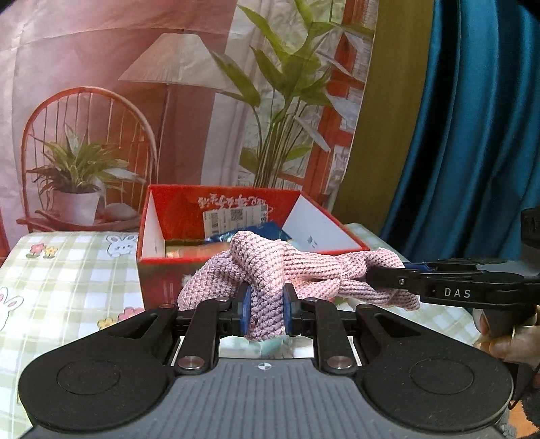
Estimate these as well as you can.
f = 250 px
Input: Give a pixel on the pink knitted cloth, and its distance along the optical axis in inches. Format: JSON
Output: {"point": [304, 270], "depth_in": 6.3}
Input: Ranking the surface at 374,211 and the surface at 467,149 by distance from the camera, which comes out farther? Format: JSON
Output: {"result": "surface at 374,211"}
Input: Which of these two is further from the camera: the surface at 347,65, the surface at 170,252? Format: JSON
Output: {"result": "surface at 347,65"}
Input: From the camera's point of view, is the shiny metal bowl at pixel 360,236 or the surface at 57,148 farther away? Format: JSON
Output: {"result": null}
